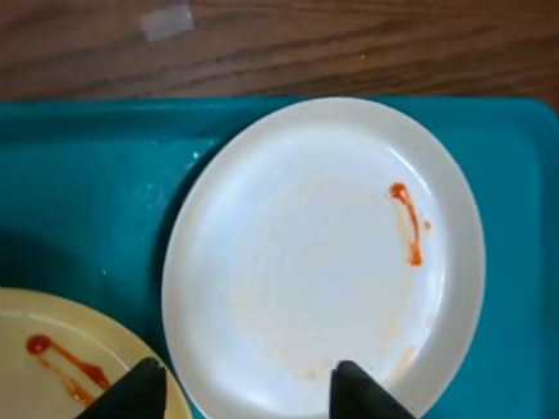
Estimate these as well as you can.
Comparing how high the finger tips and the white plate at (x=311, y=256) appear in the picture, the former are lower.
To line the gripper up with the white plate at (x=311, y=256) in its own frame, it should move 3.4 cm right and 4.0 cm down.
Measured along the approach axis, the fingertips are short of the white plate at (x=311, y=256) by 12.8 cm.
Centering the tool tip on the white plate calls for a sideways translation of 3.4 cm right.
